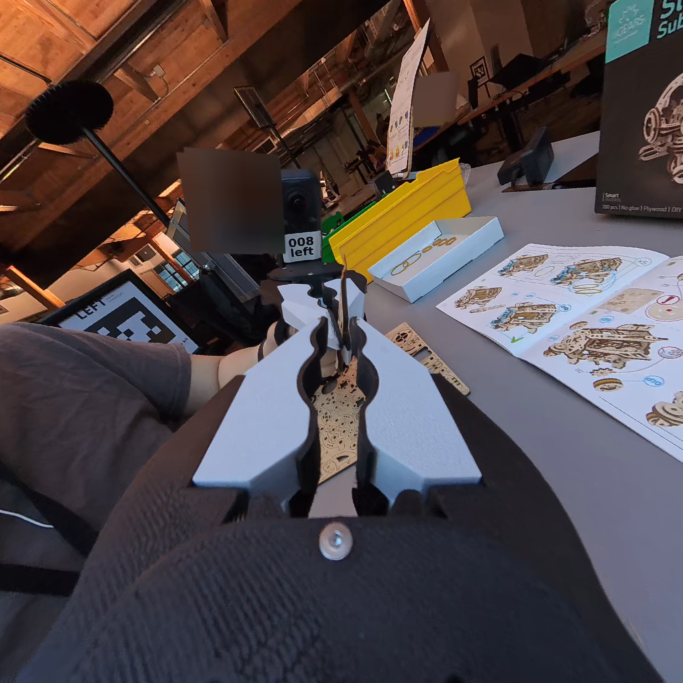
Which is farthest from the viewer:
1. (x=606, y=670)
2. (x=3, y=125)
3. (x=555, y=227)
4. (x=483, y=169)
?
(x=3, y=125)

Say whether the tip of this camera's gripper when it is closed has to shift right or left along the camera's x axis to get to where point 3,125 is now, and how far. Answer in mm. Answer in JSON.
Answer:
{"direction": "left", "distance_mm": 3518}

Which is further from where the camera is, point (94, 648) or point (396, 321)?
point (396, 321)

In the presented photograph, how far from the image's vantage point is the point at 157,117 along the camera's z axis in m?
4.07

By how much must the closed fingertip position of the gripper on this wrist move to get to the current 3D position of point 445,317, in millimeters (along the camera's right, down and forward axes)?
(129, -16, 200)

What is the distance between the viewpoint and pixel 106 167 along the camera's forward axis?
13.740ft

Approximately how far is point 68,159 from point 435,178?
223.41 inches

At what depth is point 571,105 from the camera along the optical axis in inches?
130.46

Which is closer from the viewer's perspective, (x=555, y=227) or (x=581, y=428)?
(x=581, y=428)

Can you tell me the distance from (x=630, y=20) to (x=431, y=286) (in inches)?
11.13

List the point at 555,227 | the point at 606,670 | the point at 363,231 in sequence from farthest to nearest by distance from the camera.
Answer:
1. the point at 363,231
2. the point at 555,227
3. the point at 606,670

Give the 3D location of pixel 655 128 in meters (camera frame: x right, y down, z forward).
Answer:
(0.261, -0.178, 0.239)

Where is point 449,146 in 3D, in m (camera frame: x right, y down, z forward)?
(1.346, -2.440, 3.583)

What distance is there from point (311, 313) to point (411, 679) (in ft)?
0.53

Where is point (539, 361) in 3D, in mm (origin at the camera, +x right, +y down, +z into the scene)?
(153, 16, 222)

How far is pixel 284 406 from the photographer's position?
8.2cm

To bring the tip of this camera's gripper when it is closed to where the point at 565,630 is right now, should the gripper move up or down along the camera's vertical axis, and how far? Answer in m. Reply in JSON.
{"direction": "down", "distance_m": 0.054}

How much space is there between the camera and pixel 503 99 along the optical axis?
2.05 m

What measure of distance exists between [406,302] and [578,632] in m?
0.42

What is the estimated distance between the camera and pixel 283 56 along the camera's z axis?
4110 millimetres

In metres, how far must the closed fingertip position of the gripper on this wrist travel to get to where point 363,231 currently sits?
0.46

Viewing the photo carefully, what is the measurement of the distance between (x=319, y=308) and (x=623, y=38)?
348 millimetres

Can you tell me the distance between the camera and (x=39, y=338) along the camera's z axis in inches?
12.91

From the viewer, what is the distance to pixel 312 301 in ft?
0.65

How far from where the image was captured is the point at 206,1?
3.11m

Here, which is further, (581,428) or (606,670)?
(581,428)

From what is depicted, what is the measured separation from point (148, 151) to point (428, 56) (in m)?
4.41
